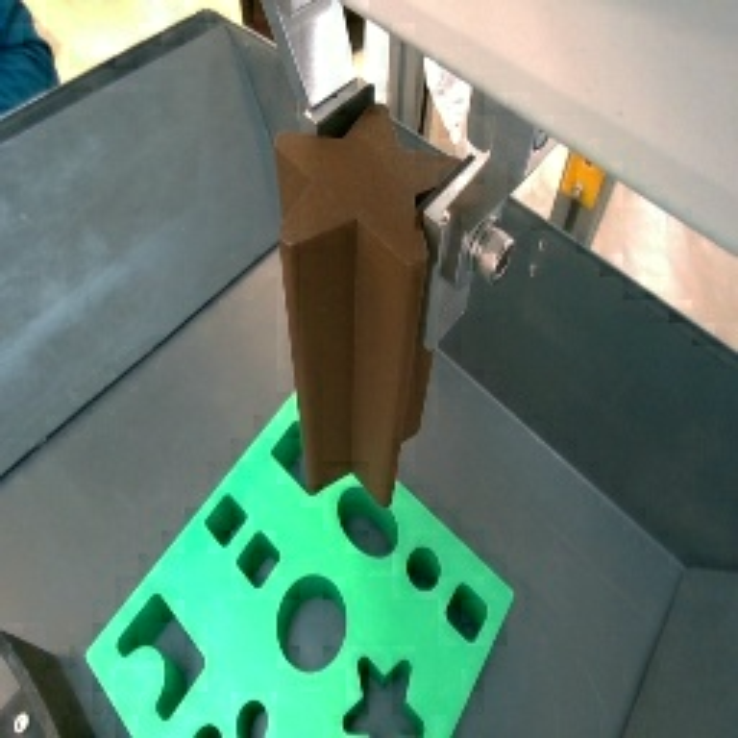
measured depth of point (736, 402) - 314 mm
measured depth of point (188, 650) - 365 mm
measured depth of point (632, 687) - 360 mm
